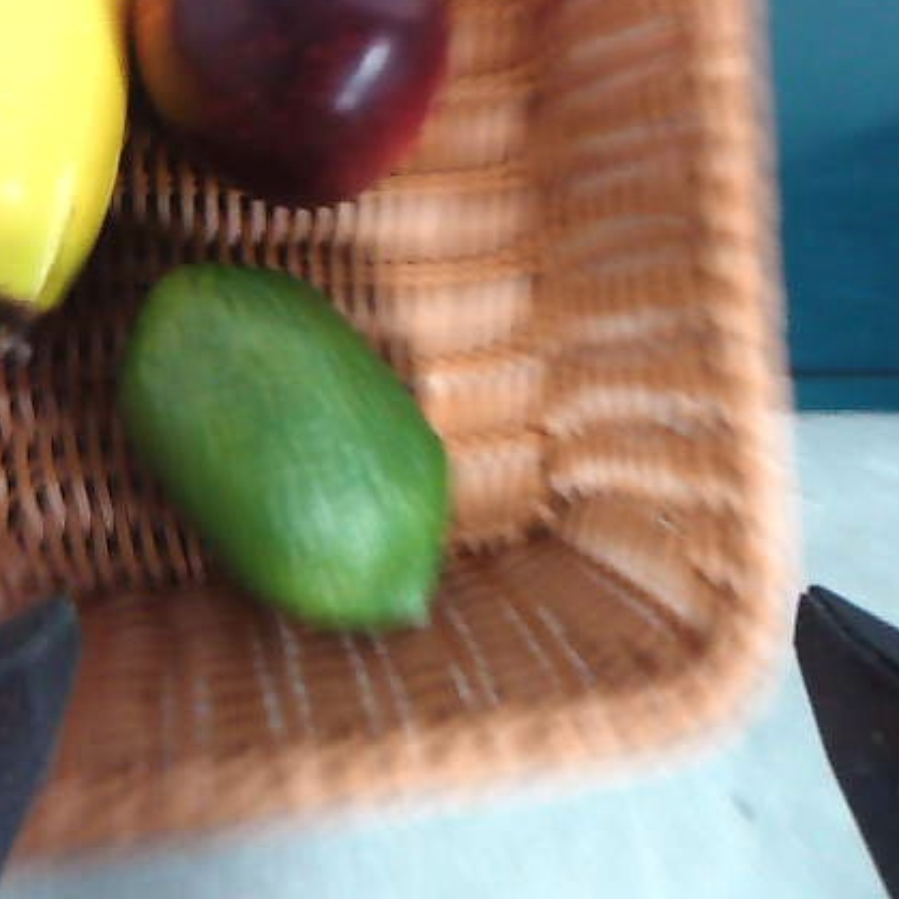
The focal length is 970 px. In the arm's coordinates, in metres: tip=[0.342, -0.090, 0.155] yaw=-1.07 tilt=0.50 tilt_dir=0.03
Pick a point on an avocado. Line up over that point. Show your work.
Avocado: at (286, 445)
Spot straight below the gripper: (356, 563)
Offset right in the image: about -0.014 m
Offset up in the image: about 0.024 m
Image right, in the arm's axes = (cos(yaw), sin(yaw)) = (cos(-1.07), sin(-1.07)) = (0.480, -0.877)
Image up, in the arm's axes = (-sin(yaw), cos(yaw)) = (0.877, 0.480)
Move = offset right * image right + offset up * image up = -0.014 * (0.480, -0.877) + 0.024 * (0.877, 0.480) = (0.014, 0.024) m
New position = tip + move = (0.342, -0.090) + (0.014, 0.024) = (0.356, -0.066) m
Distance to move = sqrt(0.014^2 + 0.024^2) = 0.028 m
Lined up already (within 0.02 m)? 0.028 >= 0.02, so no
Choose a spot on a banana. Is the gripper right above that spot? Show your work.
Banana: at (28, 63)
Spot straight below the gripper: (356, 563)
Offset right in the image: about -0.064 m
Offset up in the image: about 0.099 m
Image right, in the arm's axes = (cos(yaw), sin(yaw)) = (cos(-1.07), sin(-1.07)) = (0.480, -0.877)
Image up, in the arm's axes = (-sin(yaw), cos(yaw)) = (0.877, 0.480)
Move = offset right * image right + offset up * image up = -0.064 * (0.480, -0.877) + 0.099 * (0.877, 0.480) = (0.056, 0.104) m
New position = tip + move = (0.342, -0.090) + (0.056, 0.104) = (0.398, 0.014) m
Distance to move = sqrt(0.056^2 + 0.104^2) = 0.118 m
Lined up (within 0.02 m)? 0.118 >= 0.02, so no
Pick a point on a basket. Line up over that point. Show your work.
Basket: at (597, 408)
Spot straight below the gripper: (356, 563)
Offset right in the image: about 0.063 m
Offset up in the image: about 0.033 m
Image right, in the arm's axes = (cos(yaw), sin(yaw)) = (cos(-1.07), sin(-1.07)) = (0.480, -0.877)
Image up, in the arm's axes = (-sin(yaw), cos(yaw)) = (0.877, 0.480)
Move = offset right * image right + offset up * image up = 0.063 * (0.480, -0.877) + 0.033 * (0.877, 0.480) = (0.059, -0.039) m
New position = tip + move = (0.342, -0.090) + (0.059, -0.039) = (0.401, -0.129) m
Distance to move = sqrt(0.059^2 + (-0.039)^2) = 0.071 m
Lined up already (within 0.02 m)? 0.071 >= 0.02, so no
